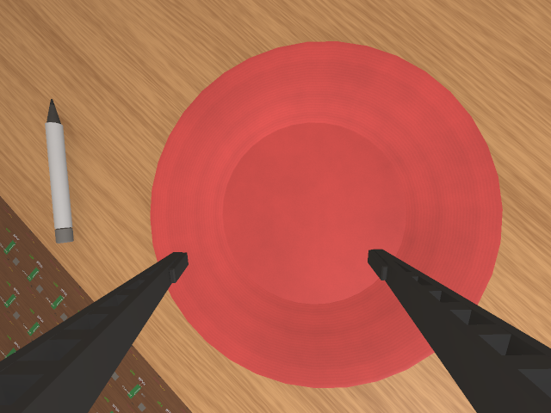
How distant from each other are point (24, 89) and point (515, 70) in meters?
0.408

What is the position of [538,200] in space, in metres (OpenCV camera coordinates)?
(0.186, -0.004, 0.172)

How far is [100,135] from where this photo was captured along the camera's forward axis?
0.708 ft

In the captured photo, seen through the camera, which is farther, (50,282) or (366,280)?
(50,282)

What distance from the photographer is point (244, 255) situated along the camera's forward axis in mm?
194

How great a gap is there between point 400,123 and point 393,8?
3.65 inches

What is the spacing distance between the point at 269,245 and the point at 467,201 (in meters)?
0.140

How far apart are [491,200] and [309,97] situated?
5.53 inches

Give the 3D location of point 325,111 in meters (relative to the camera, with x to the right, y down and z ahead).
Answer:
(0.038, -0.072, 0.185)

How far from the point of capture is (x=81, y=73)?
219 mm

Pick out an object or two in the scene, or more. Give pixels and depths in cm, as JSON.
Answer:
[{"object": "marker", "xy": [58, 176], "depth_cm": 20.9}, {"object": "plate", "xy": [314, 207], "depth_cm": 18.8}]

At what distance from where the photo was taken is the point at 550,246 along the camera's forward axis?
171 millimetres

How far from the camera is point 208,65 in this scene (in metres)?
0.204

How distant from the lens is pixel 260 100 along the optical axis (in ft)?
0.609

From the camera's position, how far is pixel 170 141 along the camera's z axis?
18.5 centimetres

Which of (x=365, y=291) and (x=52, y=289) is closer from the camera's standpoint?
(x=365, y=291)

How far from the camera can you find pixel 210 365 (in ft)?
0.659

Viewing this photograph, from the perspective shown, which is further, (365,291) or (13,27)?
(13,27)
